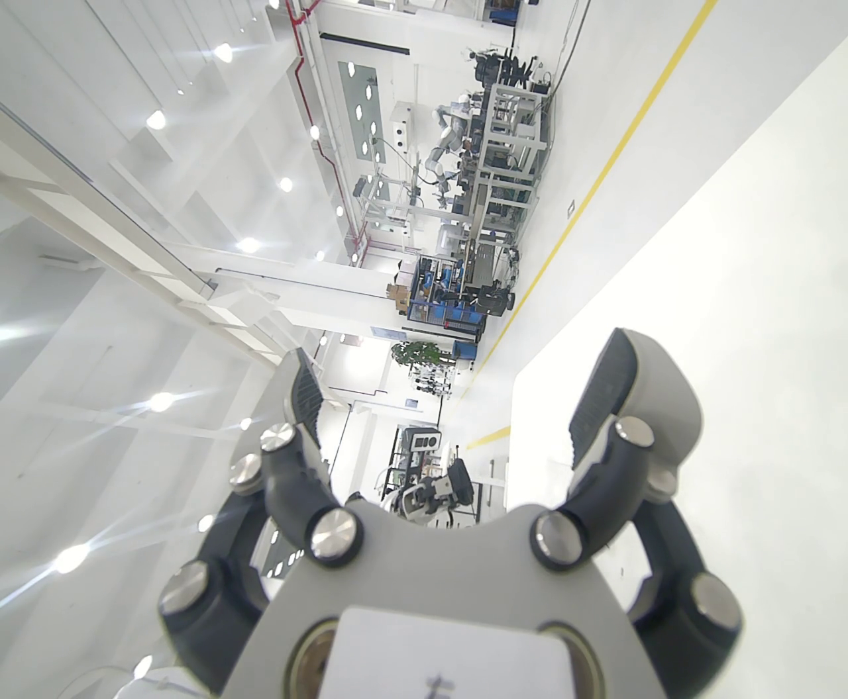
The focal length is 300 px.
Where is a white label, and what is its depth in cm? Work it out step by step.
Pixel: (384, 654)
Edges: (331, 653), (568, 653)
Size in the image = 568 - 331 = 237 px
Physical size: about 3.6 cm
Distance from the camera = focal length * physical size / size in the image = 300 * 3.6 / 237 = 4.6 cm
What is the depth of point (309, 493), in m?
0.069
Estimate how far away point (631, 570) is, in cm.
31.4
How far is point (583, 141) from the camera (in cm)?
258.7
